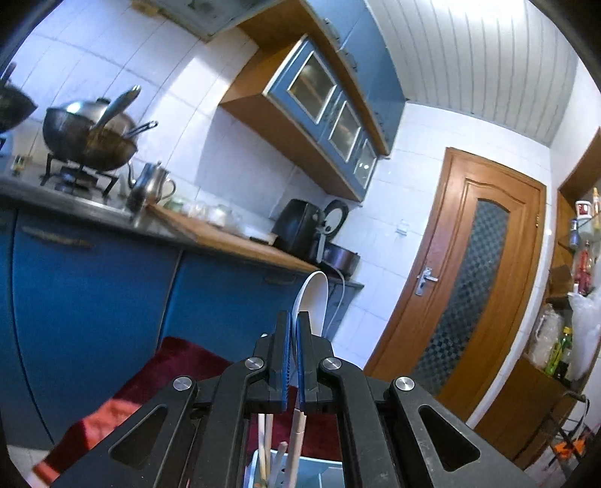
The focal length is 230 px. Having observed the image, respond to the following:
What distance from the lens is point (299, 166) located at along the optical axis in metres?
1.36

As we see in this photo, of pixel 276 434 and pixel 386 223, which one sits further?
pixel 386 223

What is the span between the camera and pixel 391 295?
138.5 centimetres

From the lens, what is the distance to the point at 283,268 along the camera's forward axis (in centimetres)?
75.9

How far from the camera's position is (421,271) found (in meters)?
1.29

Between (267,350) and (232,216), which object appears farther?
(232,216)

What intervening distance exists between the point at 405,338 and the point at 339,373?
4.726ft

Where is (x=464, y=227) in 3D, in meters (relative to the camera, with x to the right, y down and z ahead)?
(1.067, -0.185, 1.171)

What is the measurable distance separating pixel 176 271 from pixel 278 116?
720 millimetres

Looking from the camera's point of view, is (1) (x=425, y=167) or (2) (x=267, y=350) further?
(1) (x=425, y=167)

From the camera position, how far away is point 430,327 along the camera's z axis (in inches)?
47.09

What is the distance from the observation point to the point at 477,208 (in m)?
1.14

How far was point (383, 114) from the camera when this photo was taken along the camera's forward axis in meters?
1.23

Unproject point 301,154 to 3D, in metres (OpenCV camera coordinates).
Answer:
(0.030, -0.542, 1.145)

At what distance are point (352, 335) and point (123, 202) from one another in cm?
146.0

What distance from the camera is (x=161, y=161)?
0.76m

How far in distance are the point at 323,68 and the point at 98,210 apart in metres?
1.05
